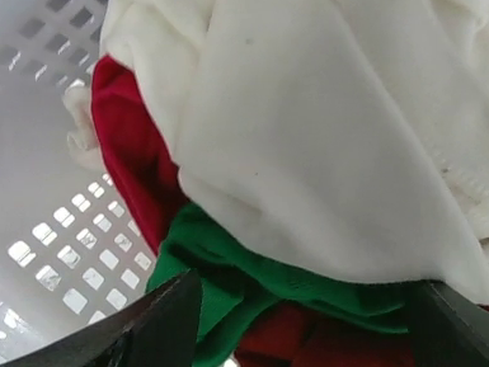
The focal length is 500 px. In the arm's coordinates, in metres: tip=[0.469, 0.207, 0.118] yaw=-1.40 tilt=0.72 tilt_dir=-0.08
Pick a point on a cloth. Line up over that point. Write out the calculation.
Cloth: pixel (372, 116)
Where the gripper would land: (299, 281)
Error right in the image: about 0.018 m
Error up in the image: about 0.049 m
Image right, in the arm's axes = (cos(yaw), sin(yaw)) = (cos(-1.40), sin(-1.40)) = (0.170, -0.985)
Image up, in the arm's axes = (-sin(yaw), cos(yaw)) = (0.985, 0.170)
Move = error right * image right + error up * image up = 0.018 * (0.170, -0.985) + 0.049 * (0.985, 0.170) = (0.051, -0.009) m
New position = tip + move = (0.469, 0.207) + (0.051, -0.009) = (0.520, 0.198) m
Length of the move = sqrt(0.051^2 + (-0.009)^2) = 0.052 m
Already lined up (within 0.02 m)? 0.052 >= 0.02, so no
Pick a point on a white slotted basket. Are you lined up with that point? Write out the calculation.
White slotted basket: pixel (26, 236)
Where the gripper would land: (299, 281)
Error right in the image: about -0.080 m
Error up in the image: about 0.015 m
Image right, in the arm's axes = (cos(yaw), sin(yaw)) = (cos(-1.40), sin(-1.40)) = (0.170, -0.985)
Image up, in the arm's axes = (-sin(yaw), cos(yaw)) = (0.985, 0.170)
Move = error right * image right + error up * image up = -0.080 * (0.170, -0.985) + 0.015 * (0.985, 0.170) = (0.001, 0.081) m
New position = tip + move = (0.469, 0.207) + (0.001, 0.081) = (0.470, 0.288) m
Length of the move = sqrt(0.001^2 + 0.081^2) = 0.081 m
Lined up (within 0.02 m)? 0.081 >= 0.02, so no
